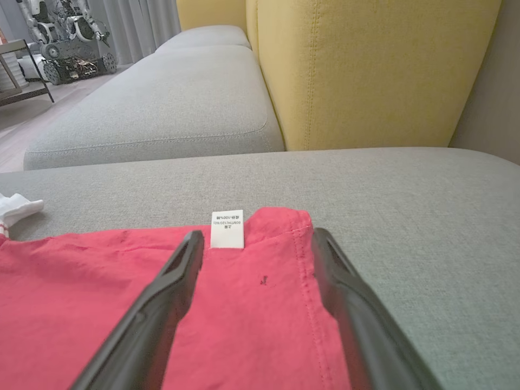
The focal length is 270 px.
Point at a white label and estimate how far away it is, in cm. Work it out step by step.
Pixel: (227, 229)
Endpoints: (227, 210), (227, 247)
Apparent span = 247 - 210 = 37 px
Real span ≈ 3.1 cm
Depth = focal length · real span / apparent span = 270 · 3.1 / 37 = 22.6 cm
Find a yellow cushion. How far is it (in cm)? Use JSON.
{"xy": [367, 71], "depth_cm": 40.7}
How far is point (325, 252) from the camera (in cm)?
9.4
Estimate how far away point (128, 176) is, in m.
0.331
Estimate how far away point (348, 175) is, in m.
0.303
